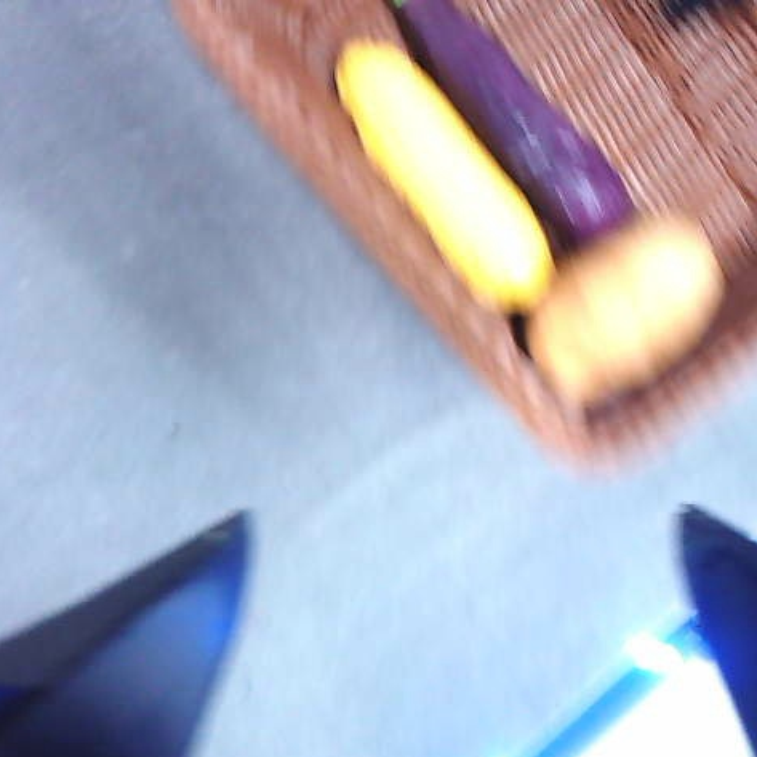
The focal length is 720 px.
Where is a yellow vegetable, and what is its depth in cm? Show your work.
Position in the image: (482, 224)
Edges: (407, 199), (480, 144)
Apparent size = sqrt((480 - 407)^2 + (199 - 144)^2) = 91 px
Real size: about 4.3 cm
Depth = focal length * real size / apparent size = 720 * 4.3 / 91 = 34.0 cm
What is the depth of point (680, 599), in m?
0.432
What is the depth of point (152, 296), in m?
0.406
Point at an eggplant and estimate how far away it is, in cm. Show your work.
Position in the image: (560, 172)
Edges: (479, 135), (537, 90)
Apparent size = sqrt((537 - 479)^2 + (135 - 90)^2) = 73 px
Real size: about 3.4 cm
Depth = focal length * real size / apparent size = 720 * 3.4 / 73 = 33.5 cm
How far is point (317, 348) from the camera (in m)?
0.417
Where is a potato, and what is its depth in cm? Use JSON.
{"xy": [656, 271], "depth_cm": 31.6}
